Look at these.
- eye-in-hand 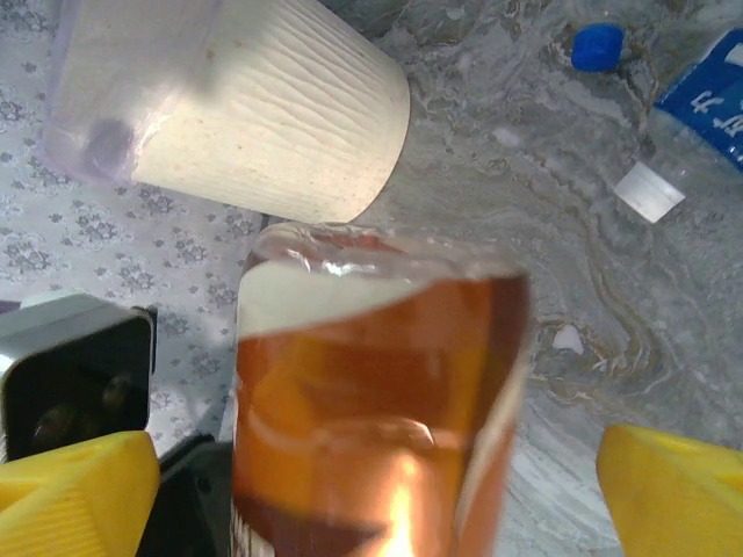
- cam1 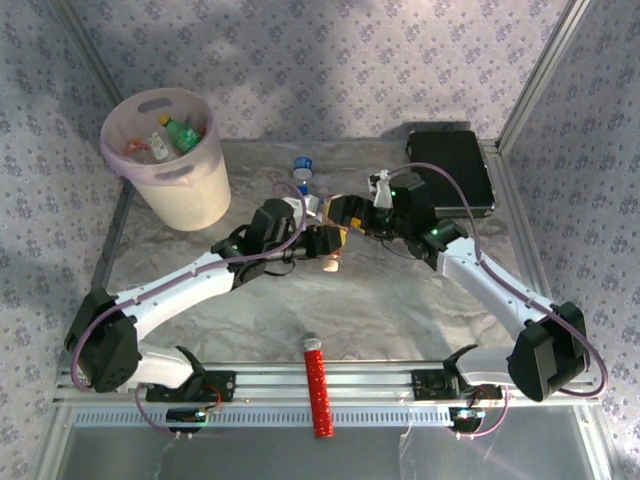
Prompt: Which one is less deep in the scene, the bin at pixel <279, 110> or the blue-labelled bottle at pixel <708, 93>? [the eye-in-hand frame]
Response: the blue-labelled bottle

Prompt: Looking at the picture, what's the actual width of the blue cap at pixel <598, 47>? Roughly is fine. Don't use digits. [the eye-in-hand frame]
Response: three centimetres

